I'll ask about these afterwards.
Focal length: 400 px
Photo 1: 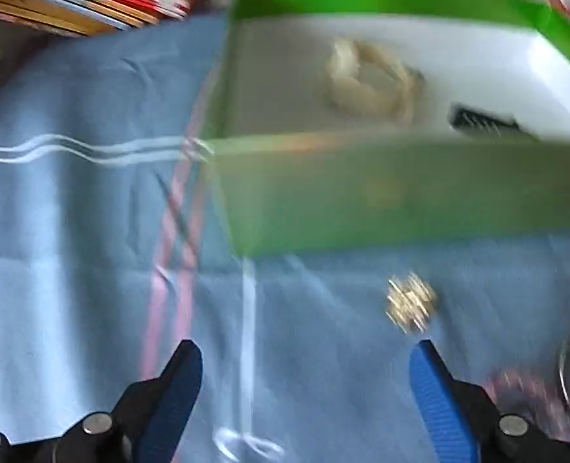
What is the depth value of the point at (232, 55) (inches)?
8.7 in
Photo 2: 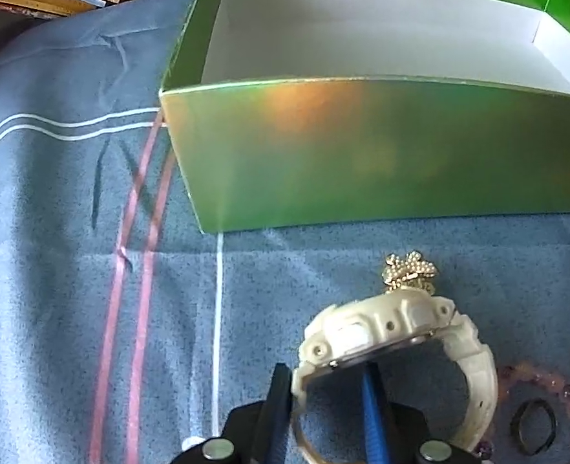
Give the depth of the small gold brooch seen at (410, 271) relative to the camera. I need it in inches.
5.6 in
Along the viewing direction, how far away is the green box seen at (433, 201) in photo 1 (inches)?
6.6 in
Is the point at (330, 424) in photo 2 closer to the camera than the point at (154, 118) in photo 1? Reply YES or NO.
YES
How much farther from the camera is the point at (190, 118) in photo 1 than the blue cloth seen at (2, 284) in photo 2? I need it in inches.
4.5 in
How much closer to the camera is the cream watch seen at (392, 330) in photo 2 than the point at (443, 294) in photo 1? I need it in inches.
3.1 in
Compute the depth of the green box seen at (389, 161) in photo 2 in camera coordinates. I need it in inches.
5.5 in
